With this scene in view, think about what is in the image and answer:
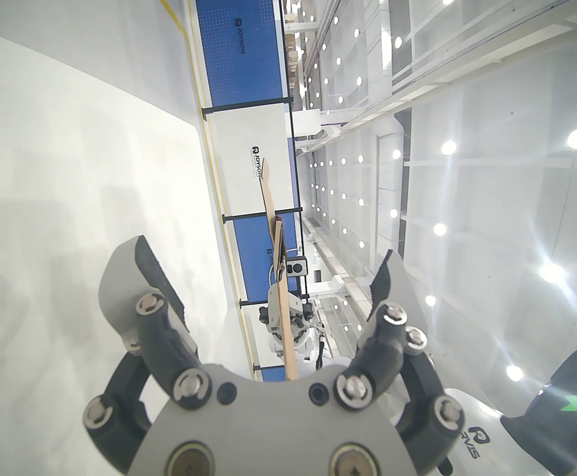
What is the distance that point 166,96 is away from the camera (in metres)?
1.745

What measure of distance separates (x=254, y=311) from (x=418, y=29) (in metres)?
5.898

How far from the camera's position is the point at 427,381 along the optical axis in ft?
0.225

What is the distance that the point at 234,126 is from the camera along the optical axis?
2.812 metres

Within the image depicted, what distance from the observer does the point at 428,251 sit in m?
4.722

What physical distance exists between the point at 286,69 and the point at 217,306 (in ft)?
9.969

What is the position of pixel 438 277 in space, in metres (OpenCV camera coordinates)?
(3.496, 0.768, 4.511)

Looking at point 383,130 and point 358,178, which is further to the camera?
point 358,178

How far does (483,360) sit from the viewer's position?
11.936 feet

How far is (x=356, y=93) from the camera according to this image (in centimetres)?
560.7

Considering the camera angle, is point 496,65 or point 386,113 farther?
point 386,113

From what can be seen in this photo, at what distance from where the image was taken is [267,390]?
0.058m

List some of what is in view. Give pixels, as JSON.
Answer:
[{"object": "carton", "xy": [281, 289]}]

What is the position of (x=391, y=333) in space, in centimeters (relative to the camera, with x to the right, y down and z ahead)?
(4.1, 3.2, 7.5)

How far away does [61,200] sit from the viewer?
0.184 meters

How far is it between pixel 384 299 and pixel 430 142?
223.12 inches

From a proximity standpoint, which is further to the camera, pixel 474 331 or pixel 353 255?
pixel 353 255

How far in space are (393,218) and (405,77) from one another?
121.80 inches
